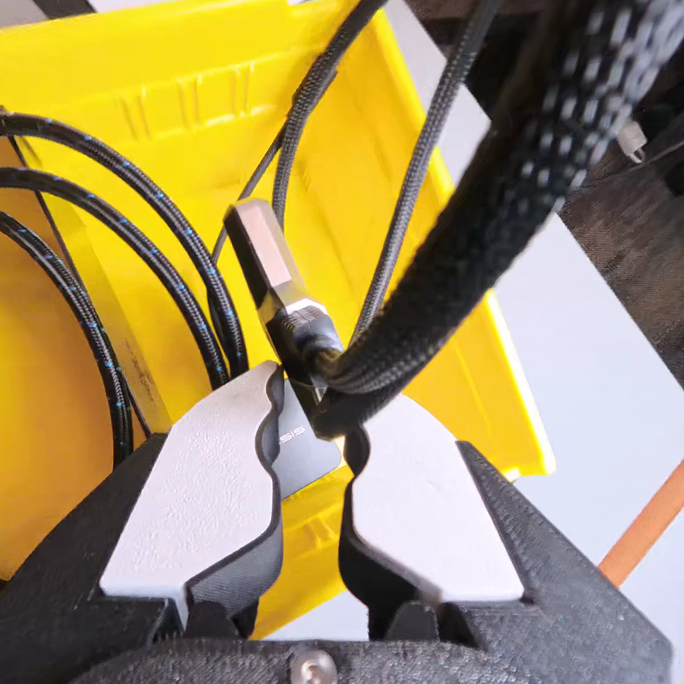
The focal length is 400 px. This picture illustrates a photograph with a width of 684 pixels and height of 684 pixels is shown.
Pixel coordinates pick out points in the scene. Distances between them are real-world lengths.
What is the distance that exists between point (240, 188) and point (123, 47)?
10.3 centimetres

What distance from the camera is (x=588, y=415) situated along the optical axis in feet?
0.985

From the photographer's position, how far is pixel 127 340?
0.171 m

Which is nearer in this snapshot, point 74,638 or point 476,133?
point 74,638

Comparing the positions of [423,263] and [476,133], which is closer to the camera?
[423,263]

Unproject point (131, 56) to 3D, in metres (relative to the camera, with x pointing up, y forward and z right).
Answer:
(0.099, 0.153, -0.076)

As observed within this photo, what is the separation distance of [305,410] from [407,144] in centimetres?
11.8

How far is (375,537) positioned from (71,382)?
20.6 centimetres

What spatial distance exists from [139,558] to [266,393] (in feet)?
0.179

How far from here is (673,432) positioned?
1.050 feet

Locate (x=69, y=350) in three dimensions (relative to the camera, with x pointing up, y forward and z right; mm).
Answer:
(-6, 208, -148)

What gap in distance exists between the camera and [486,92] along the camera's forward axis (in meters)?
1.193

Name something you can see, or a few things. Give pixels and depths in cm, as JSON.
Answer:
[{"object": "silver-and-black plug", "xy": [267, 254], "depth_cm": 13.5}, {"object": "yellow bin", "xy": [174, 46], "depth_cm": 15.8}]

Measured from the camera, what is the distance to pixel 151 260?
0.133 meters

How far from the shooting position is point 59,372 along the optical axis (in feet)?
0.671

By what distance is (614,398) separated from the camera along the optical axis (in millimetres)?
309

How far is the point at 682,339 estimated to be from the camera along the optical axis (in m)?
1.320
